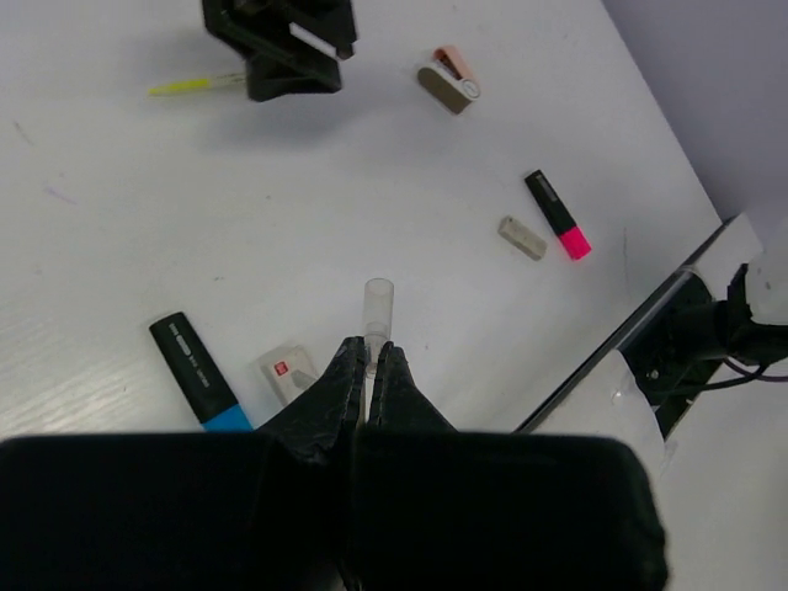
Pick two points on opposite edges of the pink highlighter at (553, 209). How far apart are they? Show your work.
Actual span ≈ 10.5 cm
Opposite edges: (531, 175), (584, 257)
Apparent span = √((584 - 531)² + (257 - 175)²) = 98 px
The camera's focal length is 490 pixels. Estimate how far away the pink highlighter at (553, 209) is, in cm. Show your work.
Depth = focal length · actual span / apparent span = 490 · 10.5 / 98 = 52.5 cm
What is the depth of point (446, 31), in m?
0.518
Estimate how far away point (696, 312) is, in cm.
53.3
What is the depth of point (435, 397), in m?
0.408
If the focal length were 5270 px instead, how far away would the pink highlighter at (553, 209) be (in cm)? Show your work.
Depth = focal length · actual span / apparent span = 5270 · 10.5 / 98 = 564.6 cm
